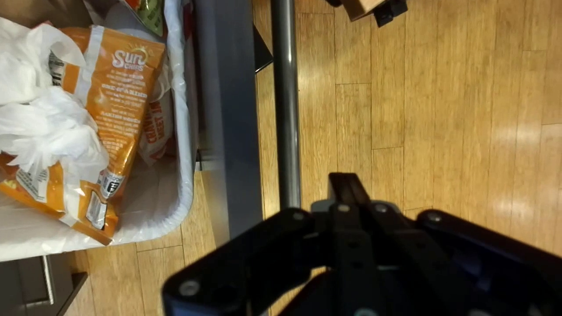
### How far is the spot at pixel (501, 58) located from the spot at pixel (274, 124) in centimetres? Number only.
94.0

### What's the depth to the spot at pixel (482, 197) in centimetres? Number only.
133.2

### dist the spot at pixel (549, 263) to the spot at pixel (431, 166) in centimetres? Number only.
125.0

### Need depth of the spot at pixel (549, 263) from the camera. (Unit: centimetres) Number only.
9.5

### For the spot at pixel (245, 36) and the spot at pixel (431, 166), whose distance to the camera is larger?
spot at pixel (431, 166)

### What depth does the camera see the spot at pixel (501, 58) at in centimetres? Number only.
125.5

